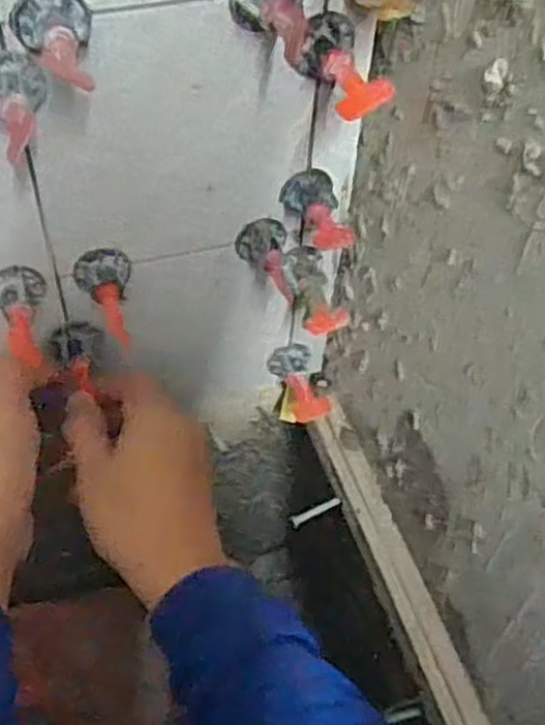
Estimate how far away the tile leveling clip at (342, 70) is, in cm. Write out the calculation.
Endpoints: (306, 20), (370, 113)
Actual span: about 5.4 cm
Span in pixels = sqrt((370 - 306)^2 + (113 - 20)^2) = 113 px
Focal length: about 760 px
Depth = focal length * actual span / span in pixels = 760 * 5.4 / 113 = 36.3 cm
